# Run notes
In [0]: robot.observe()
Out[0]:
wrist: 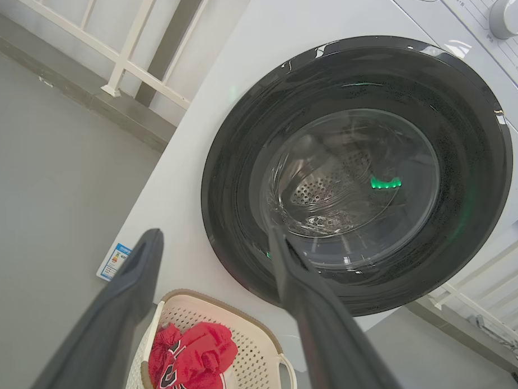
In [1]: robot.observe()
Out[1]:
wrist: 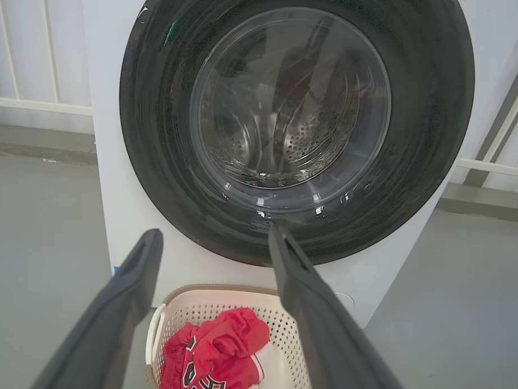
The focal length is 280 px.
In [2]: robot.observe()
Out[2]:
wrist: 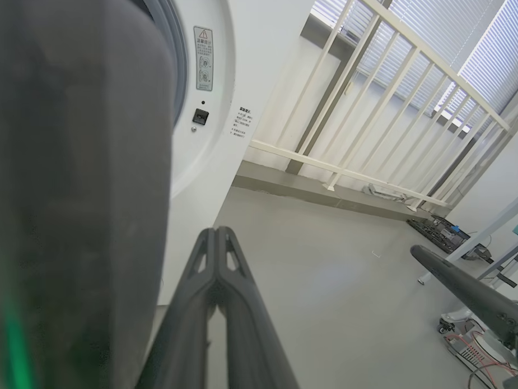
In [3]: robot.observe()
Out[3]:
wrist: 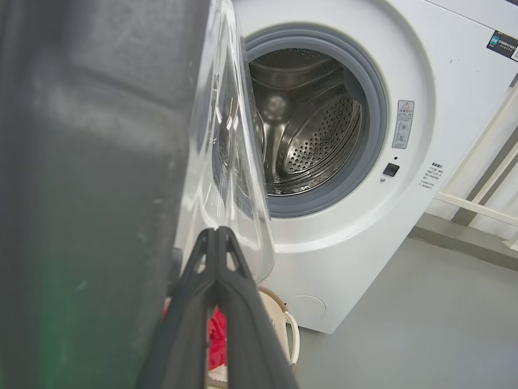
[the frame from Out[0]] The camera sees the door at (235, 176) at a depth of 0.446 m.
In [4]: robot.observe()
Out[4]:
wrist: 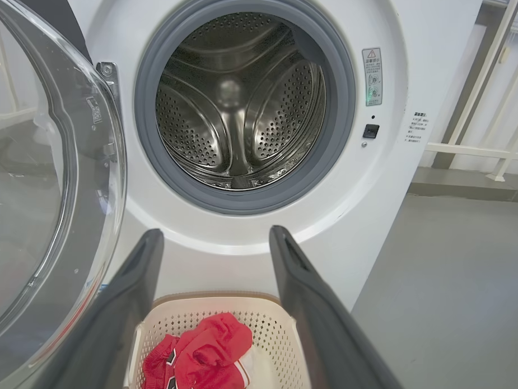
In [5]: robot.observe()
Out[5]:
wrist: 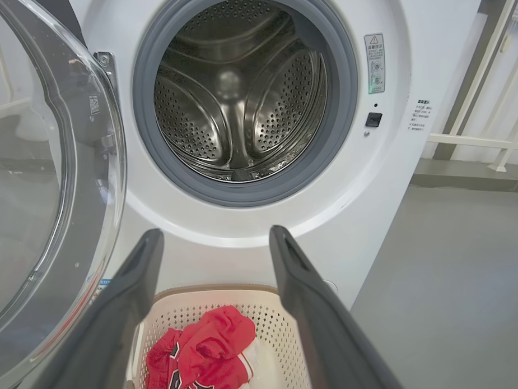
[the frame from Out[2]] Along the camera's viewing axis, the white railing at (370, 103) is 1.513 m out.
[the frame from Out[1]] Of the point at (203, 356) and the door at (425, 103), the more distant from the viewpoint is the point at (203, 356).
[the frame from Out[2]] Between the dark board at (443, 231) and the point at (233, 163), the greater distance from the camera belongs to the dark board at (443, 231).
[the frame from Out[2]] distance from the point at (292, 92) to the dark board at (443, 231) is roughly 1.542 m
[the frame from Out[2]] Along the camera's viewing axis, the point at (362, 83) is 1.418 m out.
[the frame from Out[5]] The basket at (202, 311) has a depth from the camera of 0.547 m.
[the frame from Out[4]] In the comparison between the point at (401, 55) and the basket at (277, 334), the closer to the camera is the point at (401, 55).
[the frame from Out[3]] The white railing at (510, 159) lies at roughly 1.315 m from the camera.
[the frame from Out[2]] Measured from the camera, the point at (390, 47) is 1.293 m away.
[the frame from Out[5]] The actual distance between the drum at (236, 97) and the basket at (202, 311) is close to 0.472 m.
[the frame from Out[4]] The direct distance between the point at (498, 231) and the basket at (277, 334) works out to 1.101 m.
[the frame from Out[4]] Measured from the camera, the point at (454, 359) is 0.661 m away.
